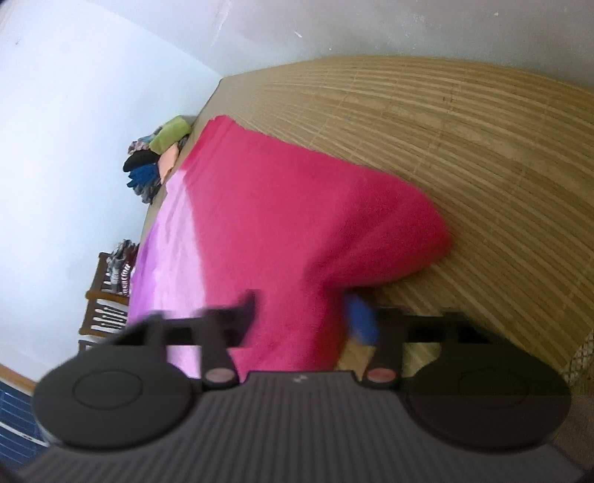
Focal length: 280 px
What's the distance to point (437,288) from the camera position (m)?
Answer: 0.136
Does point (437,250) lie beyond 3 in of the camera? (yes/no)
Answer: yes
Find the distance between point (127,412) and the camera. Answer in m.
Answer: 0.043
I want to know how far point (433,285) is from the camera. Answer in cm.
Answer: 13.8
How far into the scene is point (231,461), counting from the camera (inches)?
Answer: 1.5
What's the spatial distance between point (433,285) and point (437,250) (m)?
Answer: 0.020
